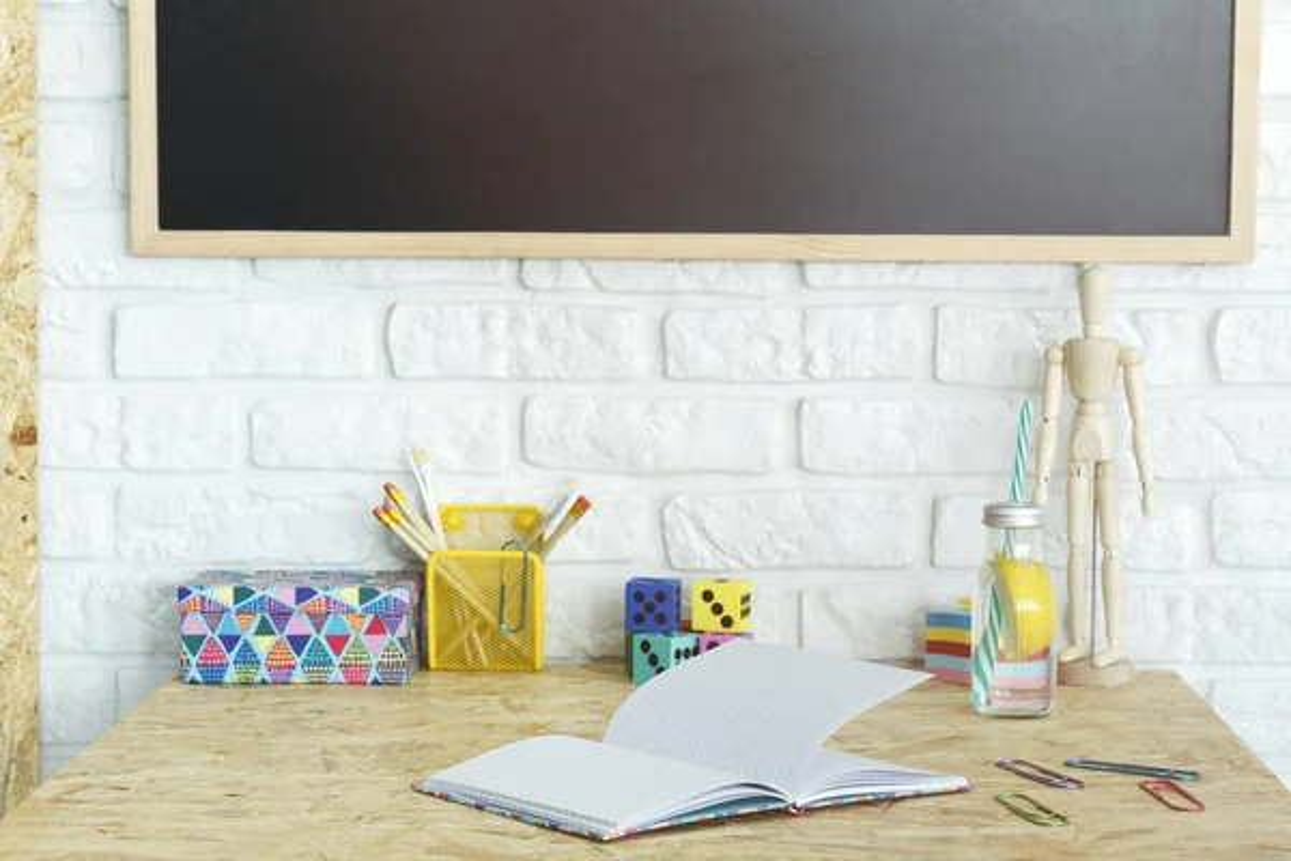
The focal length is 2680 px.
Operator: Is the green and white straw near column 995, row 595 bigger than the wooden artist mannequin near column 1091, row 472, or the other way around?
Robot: wooden artist mannequin
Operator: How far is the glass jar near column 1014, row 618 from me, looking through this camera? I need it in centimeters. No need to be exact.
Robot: 185
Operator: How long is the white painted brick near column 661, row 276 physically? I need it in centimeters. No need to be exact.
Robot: 21
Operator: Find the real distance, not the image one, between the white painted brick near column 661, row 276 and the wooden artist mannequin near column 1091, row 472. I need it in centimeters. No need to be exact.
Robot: 36
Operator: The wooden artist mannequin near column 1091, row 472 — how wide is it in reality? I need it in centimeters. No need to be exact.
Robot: 8
